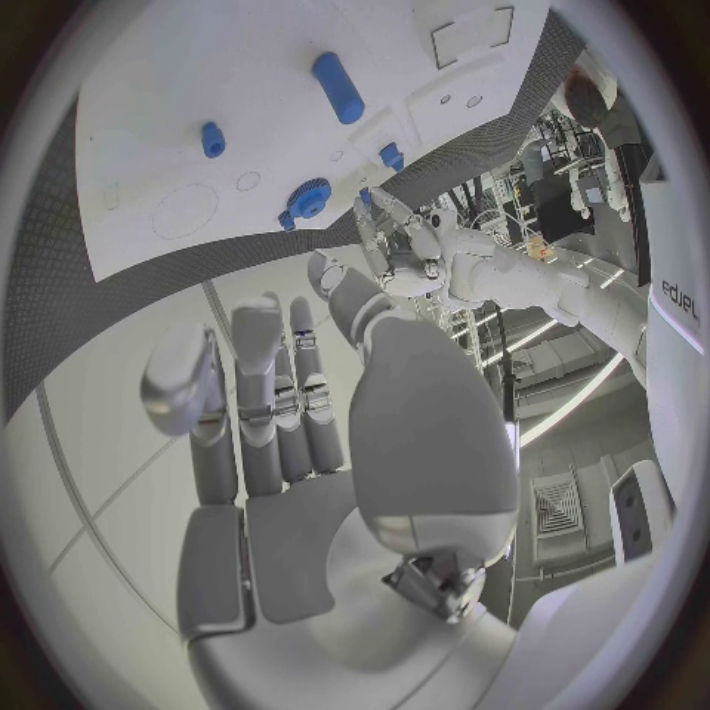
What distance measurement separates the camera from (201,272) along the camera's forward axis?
0.245m

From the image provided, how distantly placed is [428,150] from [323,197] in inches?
7.25

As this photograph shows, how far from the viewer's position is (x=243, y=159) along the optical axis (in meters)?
0.117

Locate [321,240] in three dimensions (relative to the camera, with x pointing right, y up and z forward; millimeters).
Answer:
(-67, 231, 471)

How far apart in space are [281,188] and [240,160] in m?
0.077

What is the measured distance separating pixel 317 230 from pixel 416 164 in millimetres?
224

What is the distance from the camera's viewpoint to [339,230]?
46.7cm

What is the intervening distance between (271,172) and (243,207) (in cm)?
4.9

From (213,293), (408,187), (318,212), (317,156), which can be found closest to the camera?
(317,156)

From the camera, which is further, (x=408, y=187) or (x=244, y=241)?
(x=408, y=187)

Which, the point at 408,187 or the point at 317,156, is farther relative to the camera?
the point at 408,187

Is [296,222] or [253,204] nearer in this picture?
[253,204]

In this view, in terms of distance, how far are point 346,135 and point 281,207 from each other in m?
0.115

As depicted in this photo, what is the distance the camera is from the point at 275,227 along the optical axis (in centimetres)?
26.6

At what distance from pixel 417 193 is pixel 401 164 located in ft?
0.952

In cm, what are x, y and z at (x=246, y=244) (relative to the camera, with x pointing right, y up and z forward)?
(-15.6, 13.4, 26.4)

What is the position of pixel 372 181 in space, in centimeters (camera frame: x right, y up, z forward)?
(3.9, 22.6, 27.7)

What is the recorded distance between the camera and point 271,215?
22.9 centimetres

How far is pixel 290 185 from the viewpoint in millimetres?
192

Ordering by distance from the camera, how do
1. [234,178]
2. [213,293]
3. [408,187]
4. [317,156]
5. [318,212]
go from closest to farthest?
[234,178] → [317,156] → [318,212] → [408,187] → [213,293]

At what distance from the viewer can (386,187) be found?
339 mm

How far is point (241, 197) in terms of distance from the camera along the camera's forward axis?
0.161 m

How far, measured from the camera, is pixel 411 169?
29.9 cm
